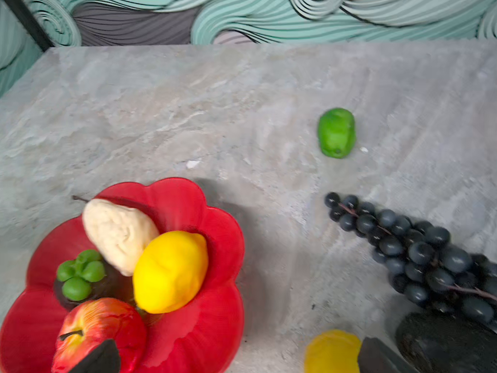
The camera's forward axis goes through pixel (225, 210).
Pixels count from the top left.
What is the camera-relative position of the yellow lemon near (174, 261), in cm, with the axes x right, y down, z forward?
(-6.2, 4.5, 23.8)

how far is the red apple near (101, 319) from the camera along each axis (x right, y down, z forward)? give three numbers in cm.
(-11.9, 8.7, 21.2)

